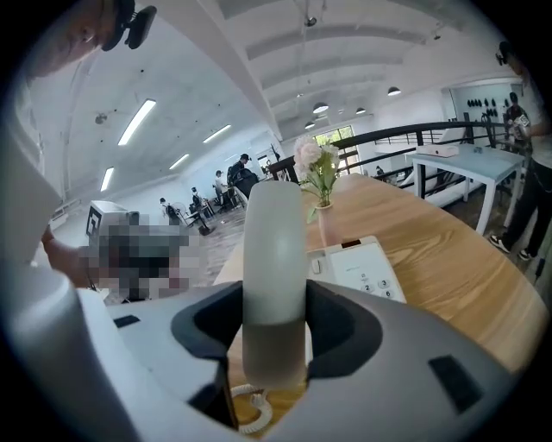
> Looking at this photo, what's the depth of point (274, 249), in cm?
Approx. 8.8 centimeters
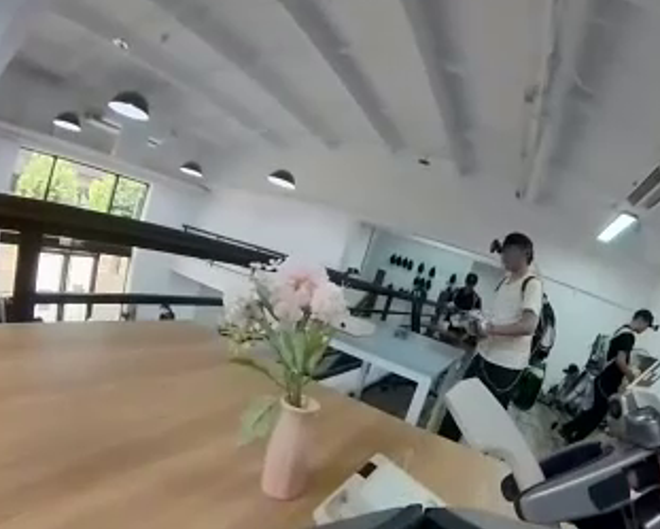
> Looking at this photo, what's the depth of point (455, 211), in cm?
Approx. 566.6 centimeters
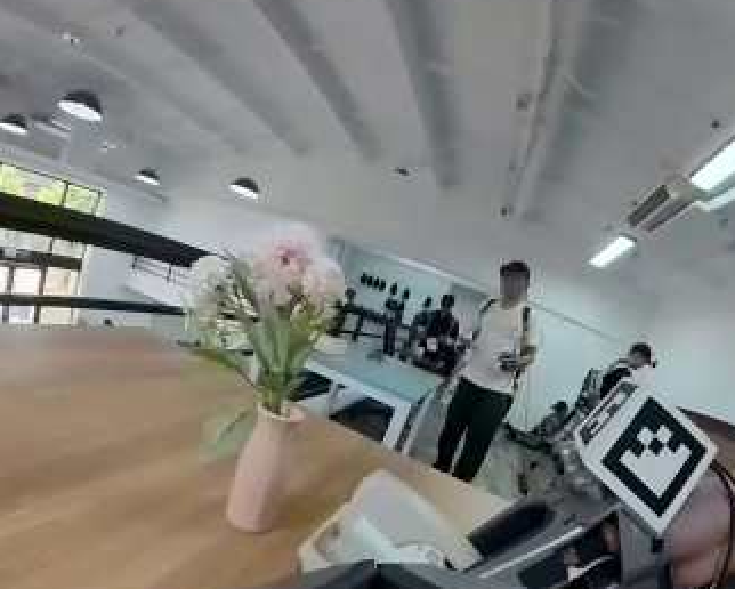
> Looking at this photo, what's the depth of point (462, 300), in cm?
Approx. 584.4 centimeters
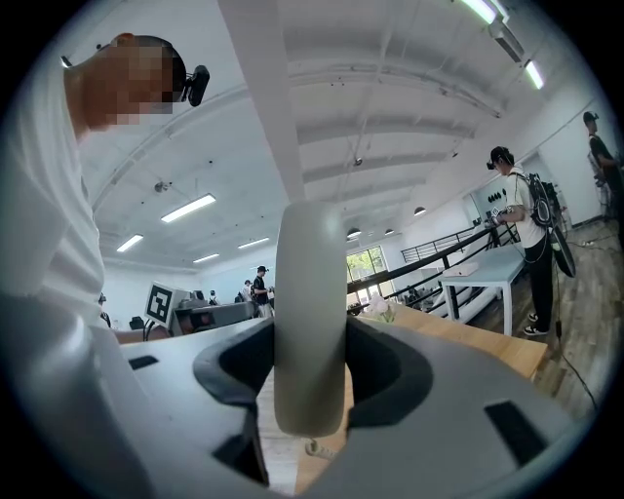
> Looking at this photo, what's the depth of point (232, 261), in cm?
Approx. 590.5 centimeters
